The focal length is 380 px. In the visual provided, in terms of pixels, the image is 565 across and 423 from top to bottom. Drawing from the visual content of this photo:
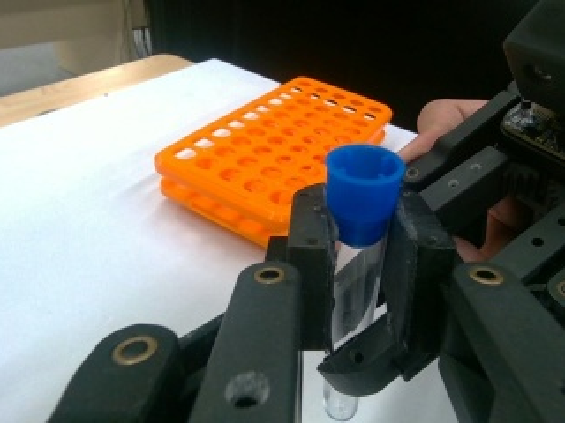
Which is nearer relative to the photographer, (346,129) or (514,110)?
(514,110)

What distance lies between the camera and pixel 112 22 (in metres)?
1.65

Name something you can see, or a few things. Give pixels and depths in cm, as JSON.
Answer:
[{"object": "tube", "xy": [362, 238], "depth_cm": 9.4}]

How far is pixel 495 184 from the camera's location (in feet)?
0.43

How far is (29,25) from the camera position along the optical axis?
143.1 cm

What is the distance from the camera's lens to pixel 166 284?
0.27 meters

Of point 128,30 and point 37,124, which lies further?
point 128,30

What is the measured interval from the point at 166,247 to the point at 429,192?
21.6 centimetres

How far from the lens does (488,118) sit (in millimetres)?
135

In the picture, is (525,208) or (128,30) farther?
(128,30)

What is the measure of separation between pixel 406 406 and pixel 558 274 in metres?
0.16

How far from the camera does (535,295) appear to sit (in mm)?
101

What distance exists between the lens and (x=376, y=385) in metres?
0.11

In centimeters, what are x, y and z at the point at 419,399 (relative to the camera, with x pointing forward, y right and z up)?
(22.1, 8.2, -11.2)

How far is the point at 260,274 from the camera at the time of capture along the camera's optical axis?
0.246 feet

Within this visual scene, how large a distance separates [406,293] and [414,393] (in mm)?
178

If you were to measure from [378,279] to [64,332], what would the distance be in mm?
209

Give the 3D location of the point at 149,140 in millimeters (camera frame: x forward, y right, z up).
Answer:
(405, -135, 73)
